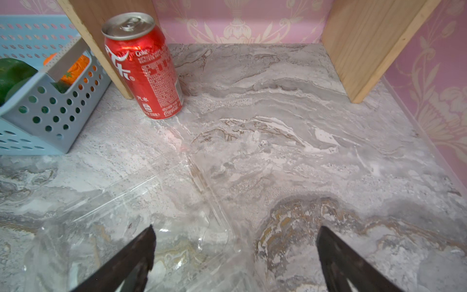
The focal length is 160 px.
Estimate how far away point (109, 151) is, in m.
0.23
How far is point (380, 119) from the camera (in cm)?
25.4
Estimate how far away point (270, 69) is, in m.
0.33
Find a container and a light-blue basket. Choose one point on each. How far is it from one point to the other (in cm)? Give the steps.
Container: at (137, 49), depth ≈ 17.7 cm
Light-blue basket: at (44, 117), depth ≈ 19.3 cm
Difference in the image plane ≈ 13.6 cm
Depth difference = 19.3 - 17.7 = 1.6 cm
Distance = √(difference in the image plane² + depth difference²) = √(13.6² + 1.6²) = 13.7 cm
